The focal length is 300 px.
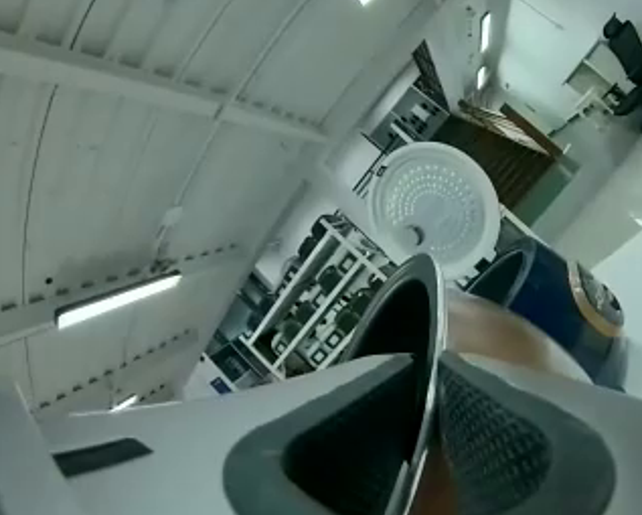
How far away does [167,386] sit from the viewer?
5533 millimetres

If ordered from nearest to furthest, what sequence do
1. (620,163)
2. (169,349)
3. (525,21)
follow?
(620,163), (525,21), (169,349)

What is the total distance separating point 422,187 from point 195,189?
2729 mm

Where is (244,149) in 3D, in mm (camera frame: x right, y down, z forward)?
(-765, -994, 2895)

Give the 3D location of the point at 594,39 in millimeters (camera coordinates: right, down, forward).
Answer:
(3025, -2529, 2002)

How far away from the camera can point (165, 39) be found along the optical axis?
1.543 metres

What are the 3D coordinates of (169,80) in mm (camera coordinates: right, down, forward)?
(-1021, -1038, 1759)

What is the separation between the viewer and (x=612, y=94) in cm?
185.5

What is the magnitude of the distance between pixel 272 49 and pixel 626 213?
3.050m

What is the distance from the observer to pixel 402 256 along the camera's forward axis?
1.975ft

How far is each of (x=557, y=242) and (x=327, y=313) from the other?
266.4 centimetres

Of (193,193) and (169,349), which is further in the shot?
(169,349)

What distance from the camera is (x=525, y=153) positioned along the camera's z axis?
3.922m

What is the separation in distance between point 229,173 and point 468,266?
9.594 feet

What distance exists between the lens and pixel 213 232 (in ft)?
12.015

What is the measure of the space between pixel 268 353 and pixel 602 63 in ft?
18.025

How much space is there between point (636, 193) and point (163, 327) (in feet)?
18.017

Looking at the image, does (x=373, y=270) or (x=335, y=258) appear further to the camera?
(x=335, y=258)

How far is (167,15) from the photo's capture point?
1418 millimetres

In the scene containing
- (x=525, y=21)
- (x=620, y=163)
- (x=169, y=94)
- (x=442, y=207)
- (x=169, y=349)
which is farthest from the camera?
(x=169, y=349)

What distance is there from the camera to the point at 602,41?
1786 millimetres

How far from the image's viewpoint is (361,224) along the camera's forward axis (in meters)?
3.486

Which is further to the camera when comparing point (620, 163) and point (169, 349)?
point (169, 349)
